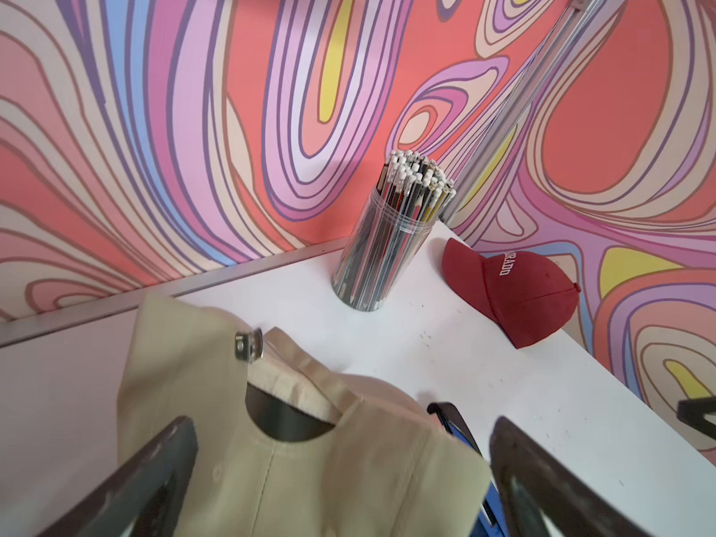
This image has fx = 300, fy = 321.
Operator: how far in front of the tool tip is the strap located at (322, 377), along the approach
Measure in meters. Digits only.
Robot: 0.124
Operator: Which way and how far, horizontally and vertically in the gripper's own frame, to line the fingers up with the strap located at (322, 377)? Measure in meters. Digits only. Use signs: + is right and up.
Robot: (-0.012, -0.107)
